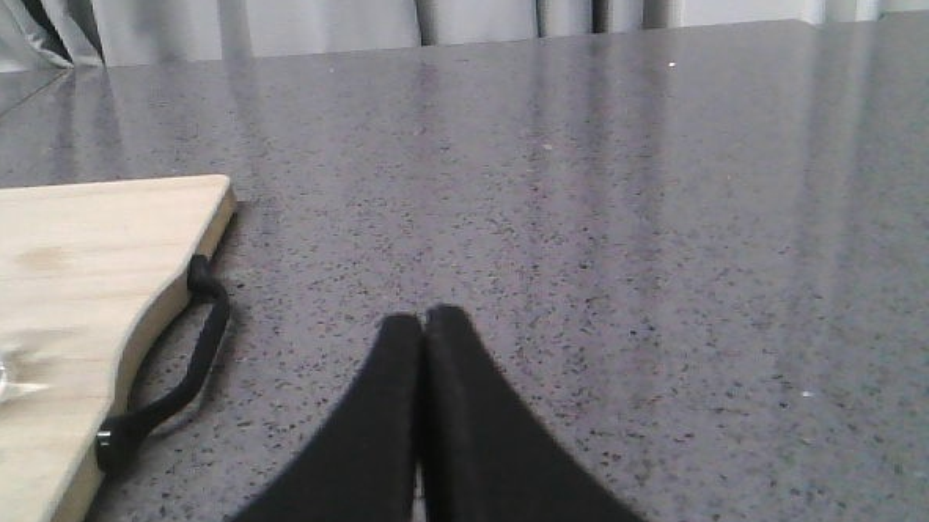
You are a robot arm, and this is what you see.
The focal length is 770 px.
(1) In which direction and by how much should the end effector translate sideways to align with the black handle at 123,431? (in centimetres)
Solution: 9.1 centimetres left
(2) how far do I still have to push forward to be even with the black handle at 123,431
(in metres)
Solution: ~0.089 metres
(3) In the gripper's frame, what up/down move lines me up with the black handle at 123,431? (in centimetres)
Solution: 8.6 centimetres down
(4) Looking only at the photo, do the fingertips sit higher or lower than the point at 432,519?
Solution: higher
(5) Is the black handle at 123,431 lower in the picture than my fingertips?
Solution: yes
